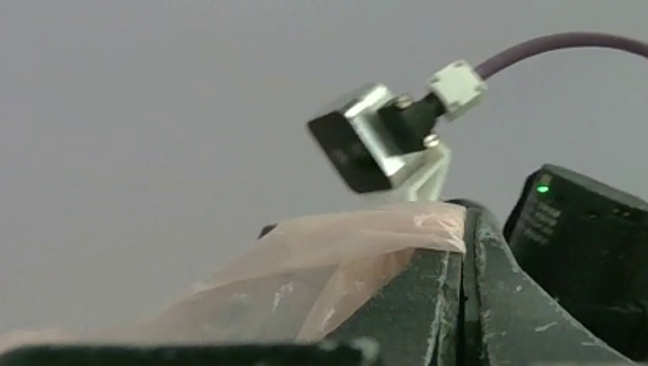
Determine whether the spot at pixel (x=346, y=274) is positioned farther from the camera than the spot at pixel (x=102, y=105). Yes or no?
No.
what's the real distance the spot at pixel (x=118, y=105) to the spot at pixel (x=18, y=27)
About 0.109 m.
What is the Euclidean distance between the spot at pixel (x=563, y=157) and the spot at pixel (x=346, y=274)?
About 0.580 m.
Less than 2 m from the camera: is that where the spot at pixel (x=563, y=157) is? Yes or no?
Yes.
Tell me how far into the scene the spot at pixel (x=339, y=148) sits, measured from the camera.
About 0.298 m.
